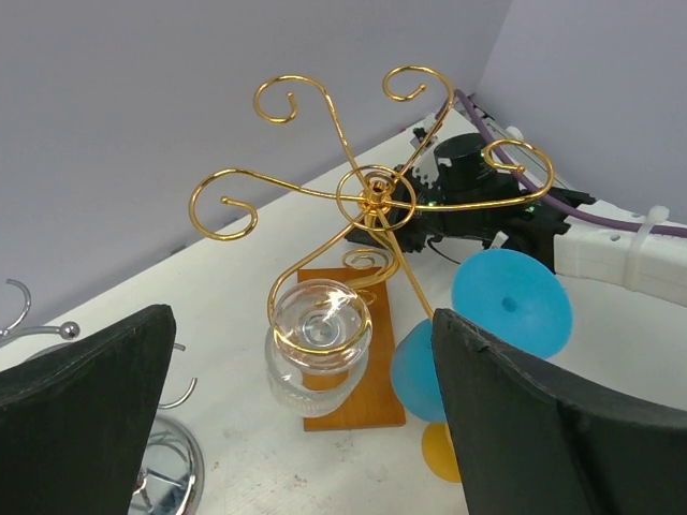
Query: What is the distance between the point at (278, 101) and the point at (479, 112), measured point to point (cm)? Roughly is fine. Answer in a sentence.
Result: I'd say 46 cm.
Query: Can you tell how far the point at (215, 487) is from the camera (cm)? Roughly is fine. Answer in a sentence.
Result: The depth is 51 cm.
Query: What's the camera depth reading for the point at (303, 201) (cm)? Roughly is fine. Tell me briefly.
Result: Approximately 73 cm.
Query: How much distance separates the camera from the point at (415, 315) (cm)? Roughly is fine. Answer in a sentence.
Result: I'd say 64 cm.
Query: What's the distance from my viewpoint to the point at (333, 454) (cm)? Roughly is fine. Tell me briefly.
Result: 54 cm from the camera.
